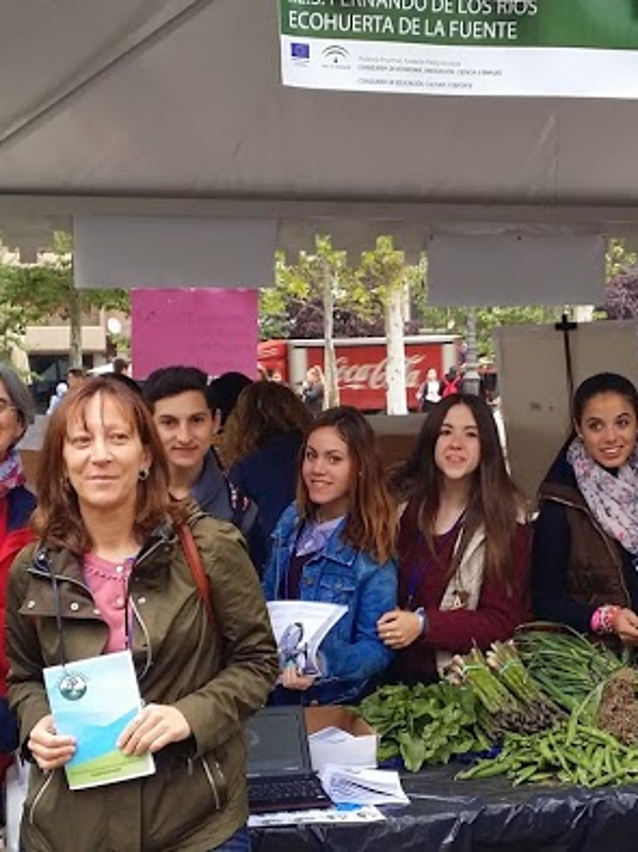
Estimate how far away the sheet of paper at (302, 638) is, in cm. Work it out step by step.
Edges: (267, 611), (347, 611)
Physical span ~ 17.6 cm
Apparent span = 347 - 267 = 80 px
Focal length ~ 1320 px
Distance = focal length * physical span / apparent span = 1320 * 17.6 / 80 = 290.4 cm
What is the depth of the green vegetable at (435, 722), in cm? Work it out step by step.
Edges: (366, 720), (483, 720)
Physical span ~ 26.1 cm
Apparent span = 483 - 366 = 117 px
Distance = focal length * physical span / apparent span = 1320 * 26.1 / 117 = 294.5 cm
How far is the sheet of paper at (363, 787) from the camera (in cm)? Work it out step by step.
Edges: (320, 784), (402, 787)
Physical span ~ 17.3 cm
Apparent span = sqrt((402 - 320)**2 + (787 - 784)**2) = 82 px
Distance = focal length * physical span / apparent span = 1320 * 17.3 / 82 = 278.5 cm
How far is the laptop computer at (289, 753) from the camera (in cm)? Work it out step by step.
Edges: (288, 706), (288, 811)
Physical span ~ 22.3 cm
Apparent span = 811 - 706 = 105 px
Distance = focal length * physical span / apparent span = 1320 * 22.3 / 105 = 280.3 cm
